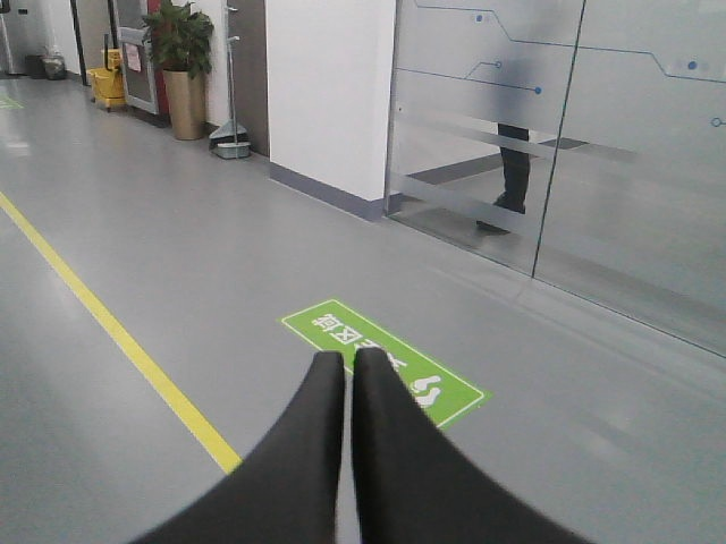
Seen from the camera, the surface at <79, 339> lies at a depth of 1.9 m.
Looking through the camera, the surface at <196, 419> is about 1.5 m away.
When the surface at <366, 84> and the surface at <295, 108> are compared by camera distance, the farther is the surface at <295, 108>.
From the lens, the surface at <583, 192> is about 2.2 m away.
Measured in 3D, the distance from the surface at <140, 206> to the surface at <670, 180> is 2.5 m.
